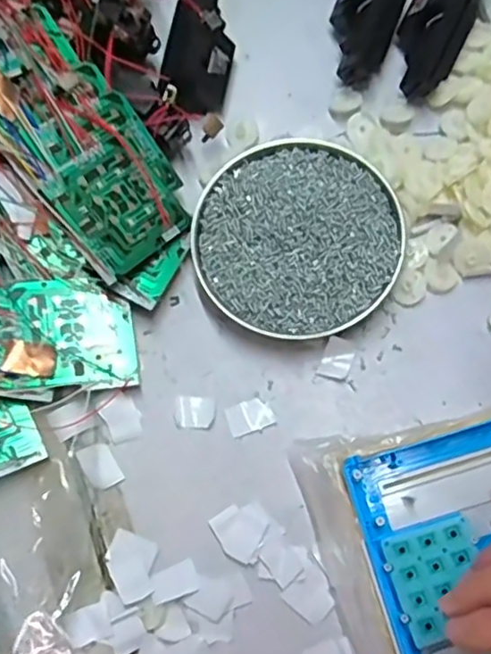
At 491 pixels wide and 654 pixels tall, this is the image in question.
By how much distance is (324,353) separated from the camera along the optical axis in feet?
1.328

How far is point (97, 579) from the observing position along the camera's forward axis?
36.3 centimetres

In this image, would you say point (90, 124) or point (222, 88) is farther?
point (222, 88)

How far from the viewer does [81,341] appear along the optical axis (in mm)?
402

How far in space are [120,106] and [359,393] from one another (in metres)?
0.243

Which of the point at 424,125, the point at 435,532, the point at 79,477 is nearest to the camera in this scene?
the point at 435,532

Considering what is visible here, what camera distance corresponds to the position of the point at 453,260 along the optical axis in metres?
0.412

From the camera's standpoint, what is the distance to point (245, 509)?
0.376 metres

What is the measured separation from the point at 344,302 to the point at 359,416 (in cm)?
7.4

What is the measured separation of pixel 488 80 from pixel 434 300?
16.5 centimetres

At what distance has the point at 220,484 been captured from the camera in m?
0.386

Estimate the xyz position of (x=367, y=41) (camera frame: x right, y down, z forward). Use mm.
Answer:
(87, -197, 449)

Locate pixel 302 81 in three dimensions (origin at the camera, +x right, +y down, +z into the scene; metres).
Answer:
(0.043, -0.177, 0.470)

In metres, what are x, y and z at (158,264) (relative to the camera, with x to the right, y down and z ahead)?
(-0.056, -0.039, 0.416)

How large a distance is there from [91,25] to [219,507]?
317 millimetres

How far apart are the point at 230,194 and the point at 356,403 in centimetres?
16.0

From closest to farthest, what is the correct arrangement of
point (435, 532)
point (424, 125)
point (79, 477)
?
point (435, 532) < point (79, 477) < point (424, 125)

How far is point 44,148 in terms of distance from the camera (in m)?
0.400

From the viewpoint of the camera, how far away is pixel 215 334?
418 mm

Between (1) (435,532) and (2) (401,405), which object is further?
(2) (401,405)

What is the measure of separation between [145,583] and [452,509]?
0.623 feet

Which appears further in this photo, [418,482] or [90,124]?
[90,124]

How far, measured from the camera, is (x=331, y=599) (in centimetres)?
35.5
